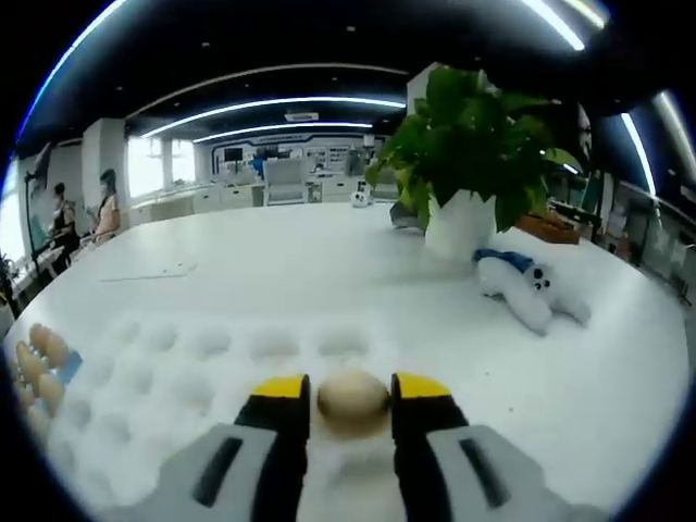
ok so the white plush toy seen at (521, 296) and the white table seen at (272, 261), which one is further away from the camera in this shot the white table
For this image, determine the depth of the single tan egg seen at (351, 395). [inches] approximately 3.9 inches
What distance is the potted plant seen at (468, 151) from the camera at in inches? approximately 9.6 inches
distance camera pixel (331, 321)
[inches] approximately 7.1 inches
Can you tell me which is farther away, pixel (197, 113) or pixel (160, 343)? pixel (197, 113)
